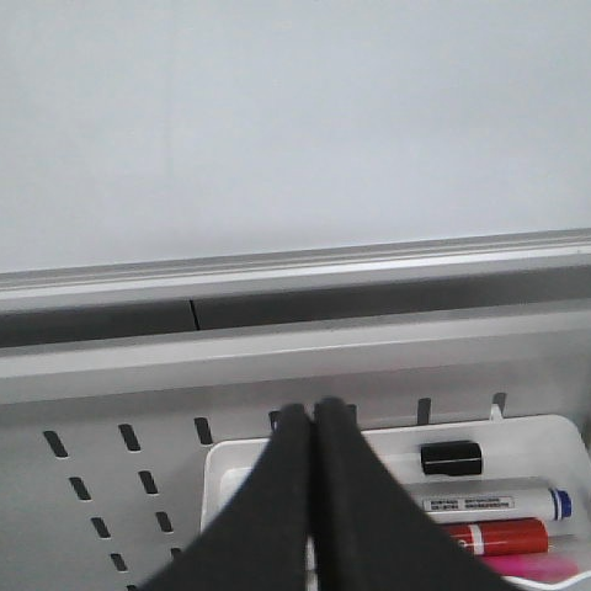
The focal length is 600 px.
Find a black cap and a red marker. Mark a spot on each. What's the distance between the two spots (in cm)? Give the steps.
Black cap: pixel (452, 458), depth ≈ 33.4 cm
Red marker: pixel (504, 538), depth ≈ 31.3 cm
Difference in the image plane ≈ 4.1 cm
Depth difference = 33.4 - 31.3 = 2.1 cm
Straight-line distance = sqrt(difference in the image plane^2 + depth difference^2) = sqrt(4.1^2 + 2.1^2) = 4.6 cm
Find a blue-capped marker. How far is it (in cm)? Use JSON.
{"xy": [496, 502], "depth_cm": 32.3}
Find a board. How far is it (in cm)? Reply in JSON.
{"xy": [288, 124], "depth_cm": 24.6}
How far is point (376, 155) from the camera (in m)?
0.26
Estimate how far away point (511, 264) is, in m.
0.28
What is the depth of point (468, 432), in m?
0.34
